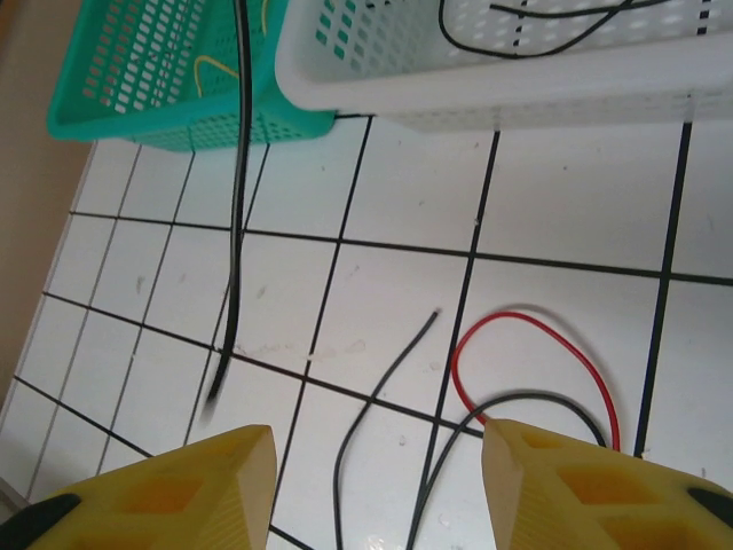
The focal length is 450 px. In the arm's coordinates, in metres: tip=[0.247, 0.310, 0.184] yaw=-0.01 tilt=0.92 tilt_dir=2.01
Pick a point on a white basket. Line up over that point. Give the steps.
White basket: at (357, 56)
Going straight down, the gripper lands at: (542, 438)
Error right in the picture ≈ -0.062 m
Error up in the picture ≈ 0.219 m
Picture right, in the arm's axes = (cos(yaw), sin(yaw)) = (cos(-0.01), sin(-0.01)) = (1.000, -0.010)
Picture up, in the arm's axes = (-sin(yaw), cos(yaw)) = (0.010, 1.000)
Move = error right × picture right + error up × picture up = -0.062 × (1.000, -0.010) + 0.219 × (0.010, 1.000) = (-0.060, 0.220) m
Goal = tip + move = (0.247, 0.310) + (-0.060, 0.220) = (0.187, 0.530) m
Distance to move = √((-0.060)² + 0.220²) = 0.228 m
Already lined up (within 0.02 m)? 0.228 ≥ 0.02, so no
